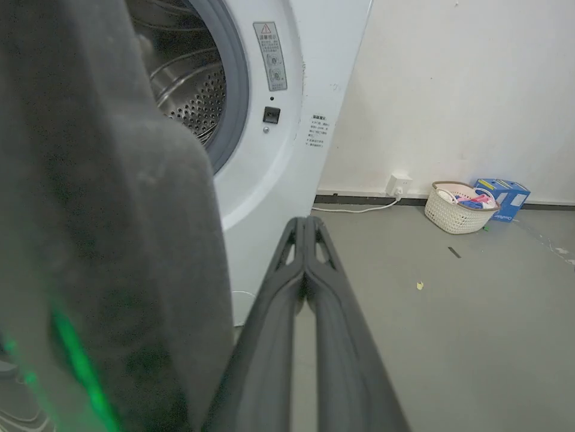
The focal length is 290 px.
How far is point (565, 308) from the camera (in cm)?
100.4
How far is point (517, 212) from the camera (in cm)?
165.3
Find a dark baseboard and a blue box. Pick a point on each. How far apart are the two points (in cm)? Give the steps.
Dark baseboard: at (372, 203), depth ≈ 130.2 cm
Blue box: at (508, 191), depth ≈ 141.8 cm
Difference in the image plane ≈ 70.2 cm
Depth difference = 141.8 - 130.2 = 11.6 cm
Distance = √(difference in the image plane² + depth difference²) = √(70.2² + 11.6²) = 71.2 cm
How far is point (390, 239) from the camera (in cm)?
111.9
